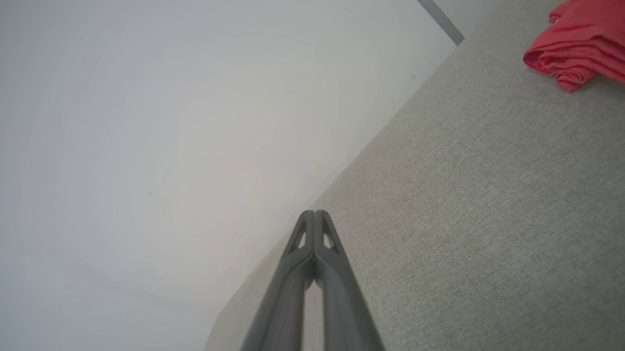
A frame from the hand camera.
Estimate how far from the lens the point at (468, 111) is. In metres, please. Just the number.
0.253

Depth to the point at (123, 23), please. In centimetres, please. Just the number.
44.4

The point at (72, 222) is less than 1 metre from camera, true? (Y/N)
Y

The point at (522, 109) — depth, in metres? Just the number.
0.198

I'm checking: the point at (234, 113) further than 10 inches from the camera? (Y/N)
Y

